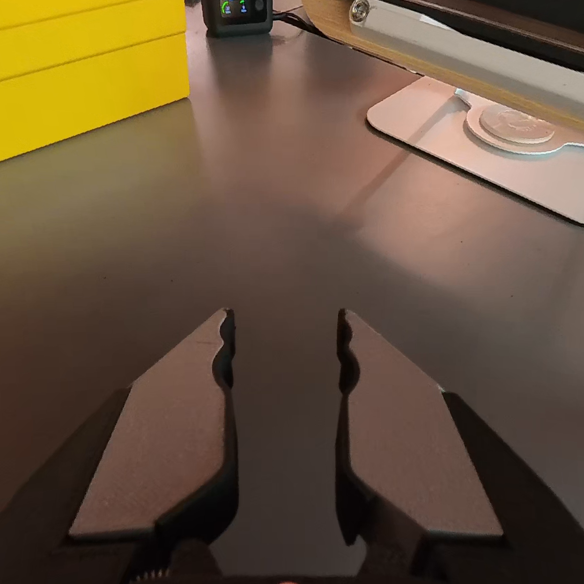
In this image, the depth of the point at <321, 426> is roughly 17.6 centimetres.
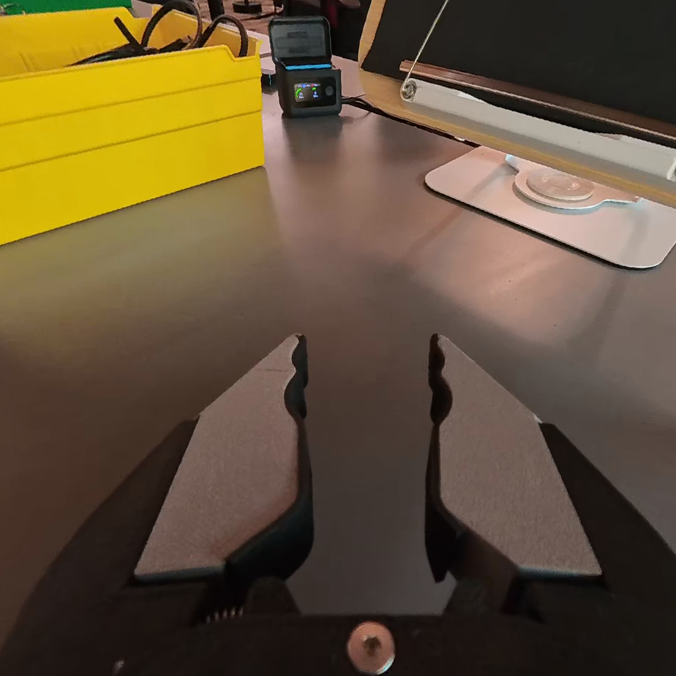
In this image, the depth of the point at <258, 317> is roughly 27.2 centimetres.
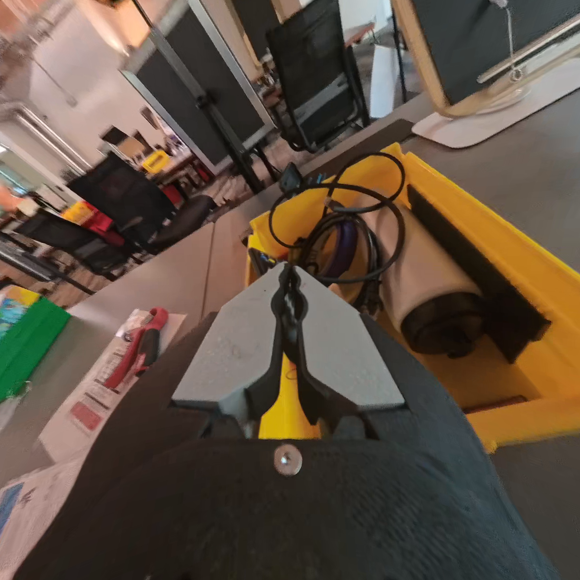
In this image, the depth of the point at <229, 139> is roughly 67.5 centimetres.
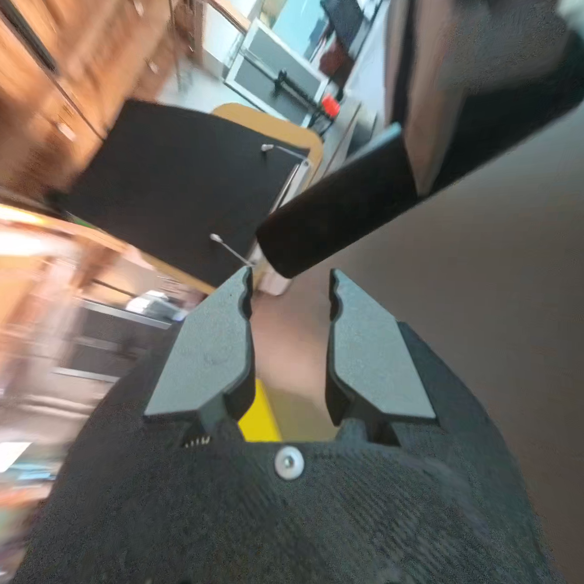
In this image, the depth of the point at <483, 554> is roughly 3.9 centimetres.
